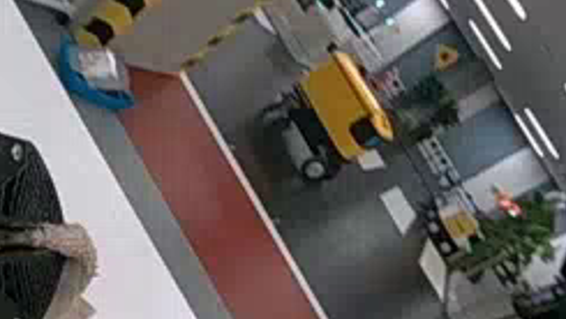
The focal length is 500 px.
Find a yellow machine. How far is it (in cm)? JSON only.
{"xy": [329, 116], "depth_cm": 376.1}
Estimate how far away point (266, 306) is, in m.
2.40
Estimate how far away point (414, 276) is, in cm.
565.8
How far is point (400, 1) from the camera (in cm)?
1252.6
